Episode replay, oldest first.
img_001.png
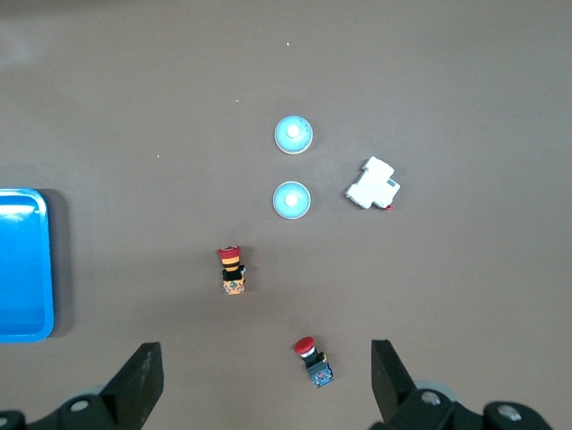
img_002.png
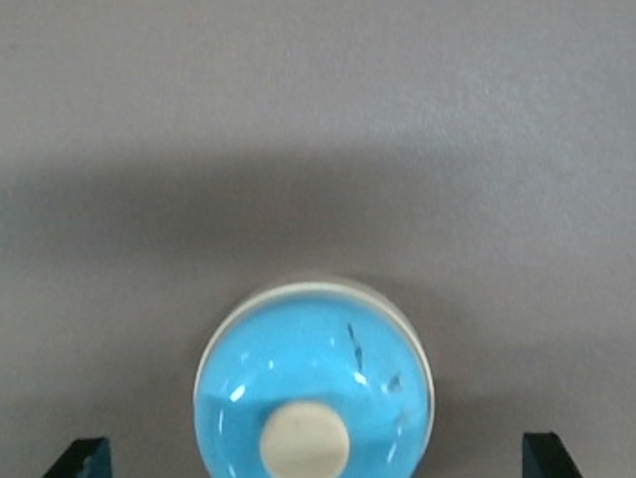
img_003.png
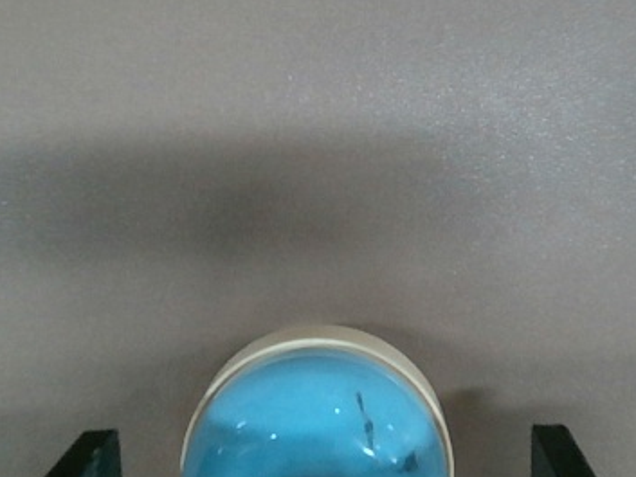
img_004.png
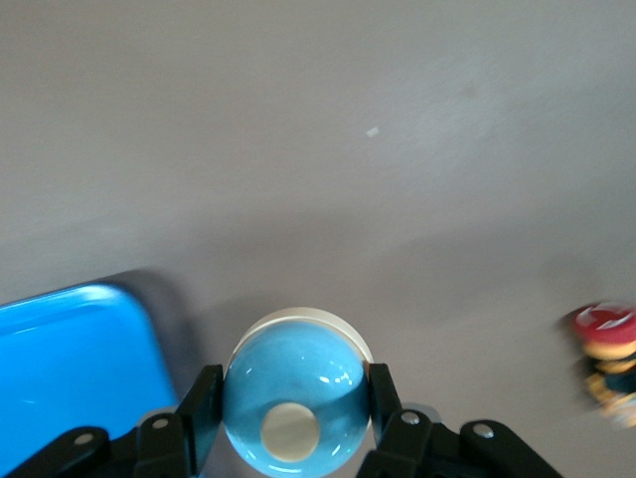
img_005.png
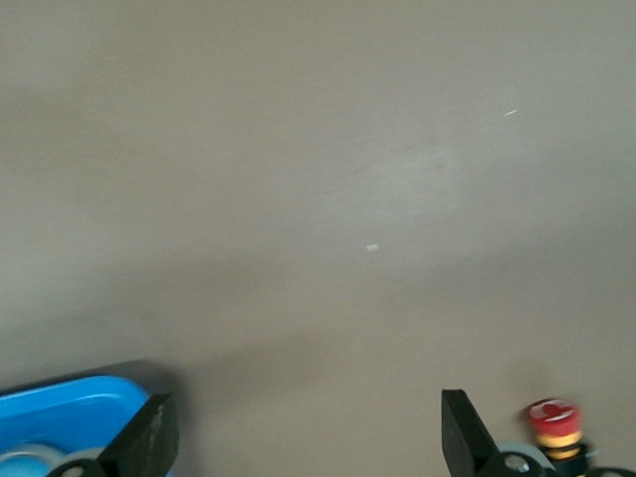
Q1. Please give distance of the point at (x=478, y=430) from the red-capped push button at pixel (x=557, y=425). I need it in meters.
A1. 0.293 m

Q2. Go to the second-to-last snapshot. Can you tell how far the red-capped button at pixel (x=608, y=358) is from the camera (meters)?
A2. 0.257 m

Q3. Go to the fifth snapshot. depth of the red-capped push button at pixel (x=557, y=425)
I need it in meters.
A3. 0.351 m

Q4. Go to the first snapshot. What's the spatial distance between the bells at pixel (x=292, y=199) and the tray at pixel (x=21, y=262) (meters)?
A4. 0.495 m

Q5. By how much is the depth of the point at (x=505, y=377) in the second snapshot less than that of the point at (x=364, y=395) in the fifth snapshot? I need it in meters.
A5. 0.173 m

